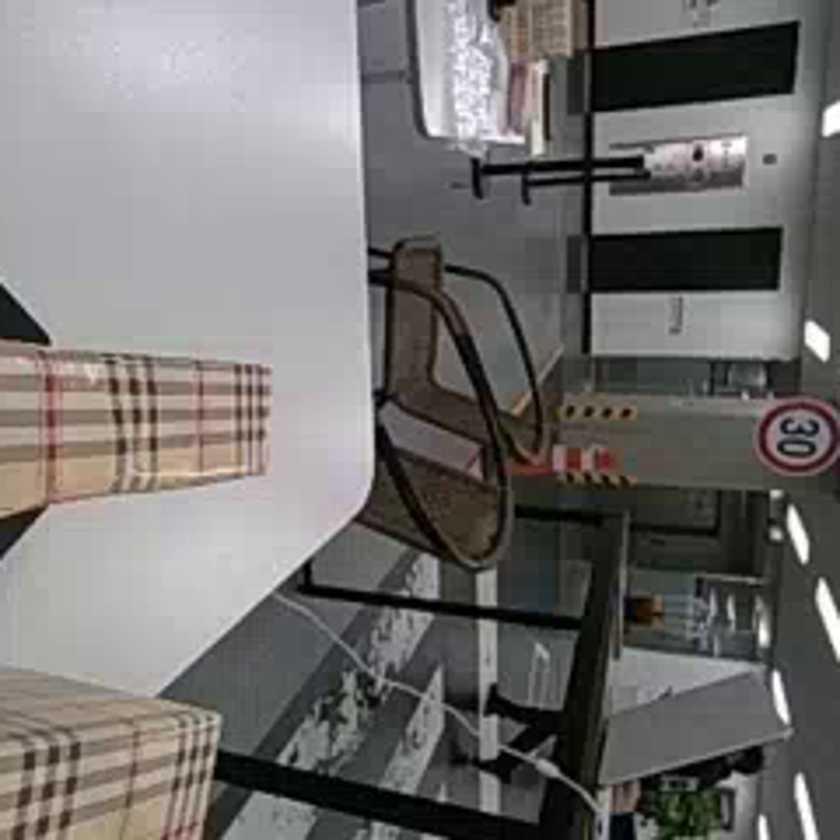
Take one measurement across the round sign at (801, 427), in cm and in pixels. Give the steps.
Actual size ≈ 41.9 cm
Edge pixels: (801, 400), (801, 474)
Size in the image = 474 − 400 = 74 px
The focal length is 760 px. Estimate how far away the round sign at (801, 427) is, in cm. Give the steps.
Depth = focal length × actual size / size in the image = 760 × 41.9 / 74 = 430.3 cm
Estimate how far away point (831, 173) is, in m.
7.40
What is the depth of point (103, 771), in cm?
15.5
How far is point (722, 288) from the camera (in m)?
8.45
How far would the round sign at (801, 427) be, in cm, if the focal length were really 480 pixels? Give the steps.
Depth = focal length × actual size / size in the image = 480 × 41.9 / 74 = 271.8 cm
